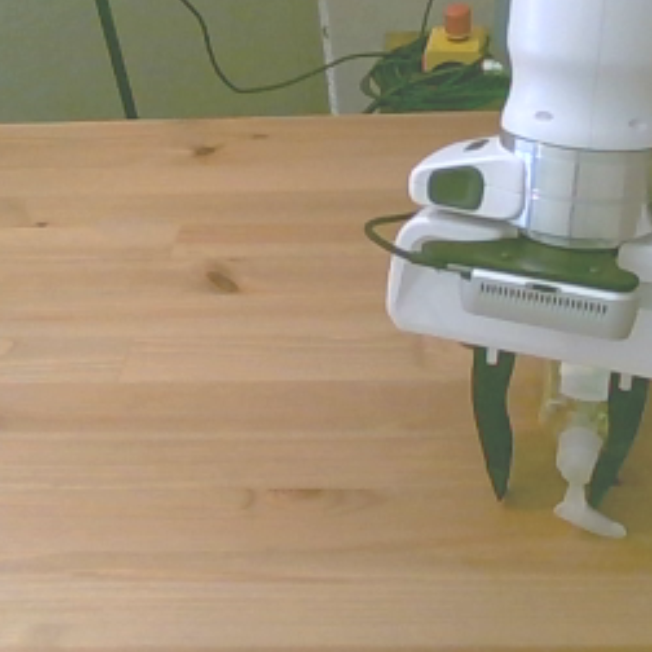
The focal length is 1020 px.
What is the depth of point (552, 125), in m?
0.494
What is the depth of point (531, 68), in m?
0.498
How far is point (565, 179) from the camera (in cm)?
49.5
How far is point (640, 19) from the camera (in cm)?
47.2
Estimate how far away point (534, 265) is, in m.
0.543
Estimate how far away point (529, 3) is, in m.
0.491
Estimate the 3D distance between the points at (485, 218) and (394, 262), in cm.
6.2
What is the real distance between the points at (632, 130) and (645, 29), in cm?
4.9
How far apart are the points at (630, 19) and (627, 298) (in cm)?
14.8
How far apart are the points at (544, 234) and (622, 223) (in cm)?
4.1
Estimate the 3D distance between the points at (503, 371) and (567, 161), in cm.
14.1
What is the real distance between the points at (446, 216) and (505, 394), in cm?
11.6
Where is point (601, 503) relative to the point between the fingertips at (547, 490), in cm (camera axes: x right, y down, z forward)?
2.8, 0.1, -2.2
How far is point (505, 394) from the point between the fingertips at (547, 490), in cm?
6.4
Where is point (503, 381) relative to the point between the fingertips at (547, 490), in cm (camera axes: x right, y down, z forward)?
-2.7, -6.7, -2.1
